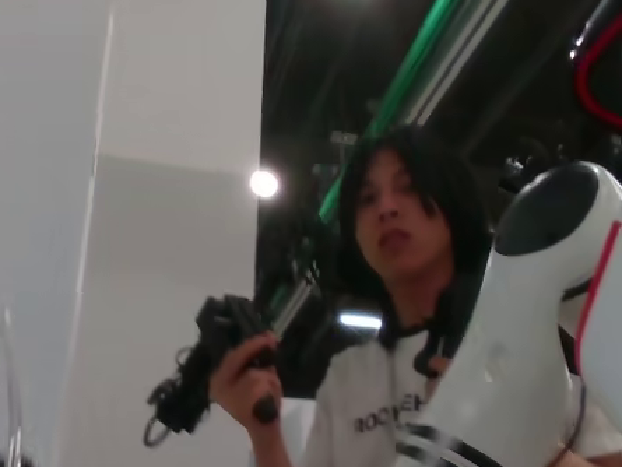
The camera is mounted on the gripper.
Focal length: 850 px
- what is distance of the point at <98, 330> to the camera
Use a full sentence.
- The picture puts the point at <98, 330> at a depth of 1.85 metres.
- Camera-to-point at <63, 164> range? Use a full sentence.
- The range from the camera to the point at <63, 164> is 0.90 metres.
- Can you see whether the point at <304, 155> or the point at <372, 39> is farther from the camera? Use a full sentence.
- Of the point at <304, 155> and the point at <372, 39>, the camera is farther from the point at <304, 155>.
- Kindly provide the distance between the point at <304, 155> and the point at <162, 130>. Use a full sentence.
- The Euclidean distance from the point at <304, 155> to the point at <162, 130> measures 3.40 metres.
- Which is nearest the camera out of the point at <323, 58> and the point at <91, 339>? Use a full sentence.
- Of the point at <91, 339> and the point at <323, 58>, the one nearer the lens is the point at <91, 339>.
